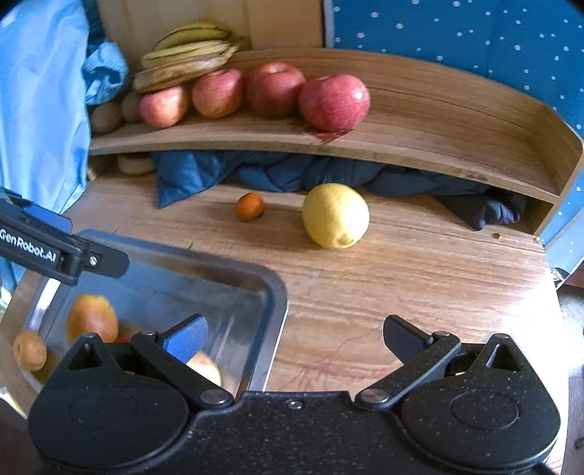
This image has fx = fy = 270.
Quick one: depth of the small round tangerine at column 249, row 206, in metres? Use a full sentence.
From where the picture was taken, the small round tangerine at column 249, row 206 is about 0.267 meters away.
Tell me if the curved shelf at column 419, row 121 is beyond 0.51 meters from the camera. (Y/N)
N
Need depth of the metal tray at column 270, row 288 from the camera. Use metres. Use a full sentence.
The distance from the camera to the metal tray at column 270, row 288 is 0.219 meters.
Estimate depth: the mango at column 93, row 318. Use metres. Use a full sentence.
The mango at column 93, row 318 is at a depth of 0.175 meters.
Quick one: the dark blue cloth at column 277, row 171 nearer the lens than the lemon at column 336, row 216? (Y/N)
N
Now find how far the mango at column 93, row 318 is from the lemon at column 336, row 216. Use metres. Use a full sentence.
Measured in 3D, the distance from the lemon at column 336, row 216 to the mango at column 93, row 318 is 0.219 meters.
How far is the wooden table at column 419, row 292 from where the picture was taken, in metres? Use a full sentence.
From the viewpoint of this photo, the wooden table at column 419, row 292 is 0.219 meters away.
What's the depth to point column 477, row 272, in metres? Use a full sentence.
In camera coordinates, point column 477, row 272 has a depth of 0.223 meters.
